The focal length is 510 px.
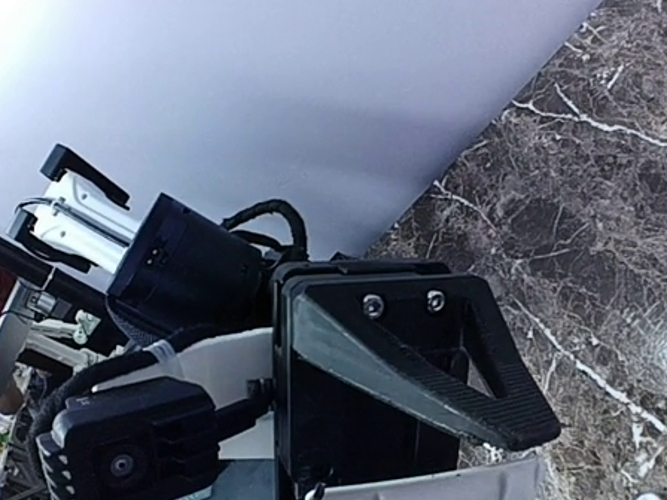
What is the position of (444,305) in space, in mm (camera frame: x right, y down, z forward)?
(35, 17, 156)

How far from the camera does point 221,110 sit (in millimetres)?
648

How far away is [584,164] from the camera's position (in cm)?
51.4

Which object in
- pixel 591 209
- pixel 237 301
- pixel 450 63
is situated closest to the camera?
pixel 237 301

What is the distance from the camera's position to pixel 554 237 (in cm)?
50.0

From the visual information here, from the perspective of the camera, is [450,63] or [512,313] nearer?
[512,313]

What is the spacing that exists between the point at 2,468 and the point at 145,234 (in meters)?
3.231

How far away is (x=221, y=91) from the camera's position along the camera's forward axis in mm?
635

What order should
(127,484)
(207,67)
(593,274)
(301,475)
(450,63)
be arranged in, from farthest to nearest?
(450,63), (207,67), (593,274), (301,475), (127,484)

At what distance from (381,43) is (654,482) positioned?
0.584 metres

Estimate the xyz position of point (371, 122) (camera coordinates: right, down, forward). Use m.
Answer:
(0.053, -0.176, 0.692)

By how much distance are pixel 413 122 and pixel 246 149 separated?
236 mm

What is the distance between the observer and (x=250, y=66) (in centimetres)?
62.6

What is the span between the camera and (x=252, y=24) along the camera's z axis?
0.599 meters

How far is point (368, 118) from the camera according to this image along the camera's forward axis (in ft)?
2.259

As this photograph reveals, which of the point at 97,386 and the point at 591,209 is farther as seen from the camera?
the point at 591,209

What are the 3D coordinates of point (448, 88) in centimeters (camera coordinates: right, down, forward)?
(16.4, -22.7, 68.4)

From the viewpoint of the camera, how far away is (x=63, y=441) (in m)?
0.115

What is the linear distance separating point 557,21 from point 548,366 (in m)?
0.522

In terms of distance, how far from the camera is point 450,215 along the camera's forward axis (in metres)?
0.651

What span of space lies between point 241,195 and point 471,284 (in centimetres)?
58.4

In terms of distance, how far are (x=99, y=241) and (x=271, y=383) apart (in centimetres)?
23.8

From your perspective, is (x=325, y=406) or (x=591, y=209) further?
(x=591, y=209)
